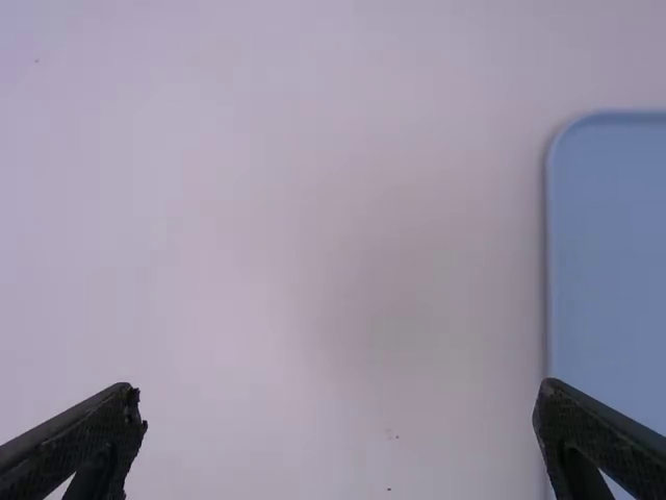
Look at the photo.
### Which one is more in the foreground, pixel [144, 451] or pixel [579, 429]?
pixel [579, 429]

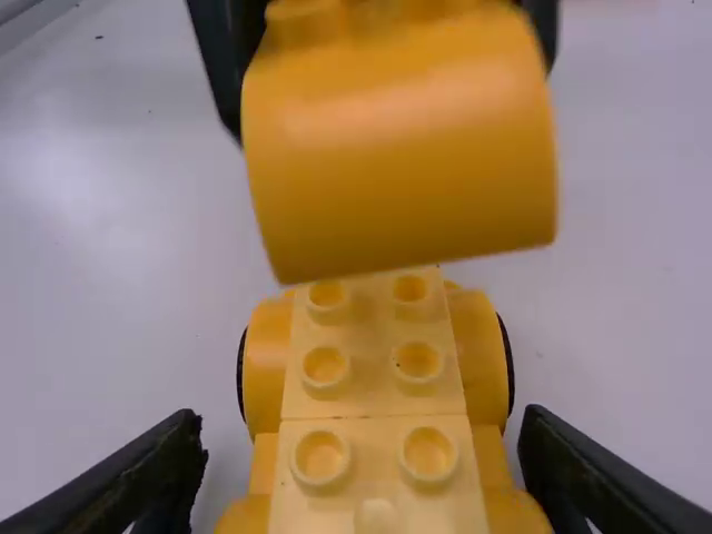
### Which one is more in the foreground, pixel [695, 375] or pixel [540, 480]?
pixel [540, 480]

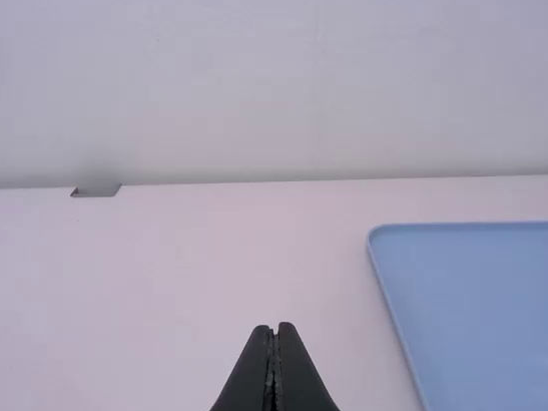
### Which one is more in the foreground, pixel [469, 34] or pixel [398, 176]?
pixel [469, 34]

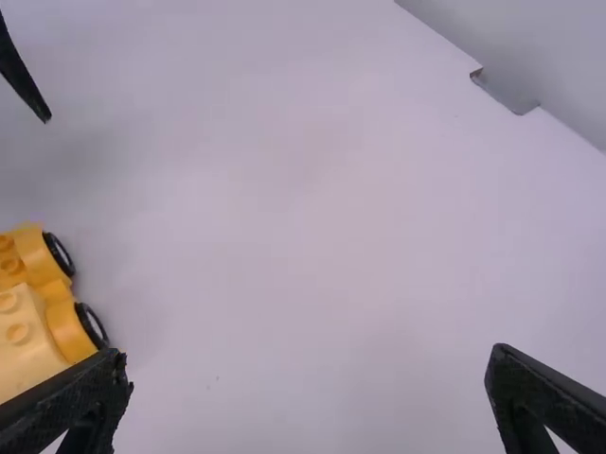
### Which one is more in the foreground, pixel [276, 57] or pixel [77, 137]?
pixel [77, 137]

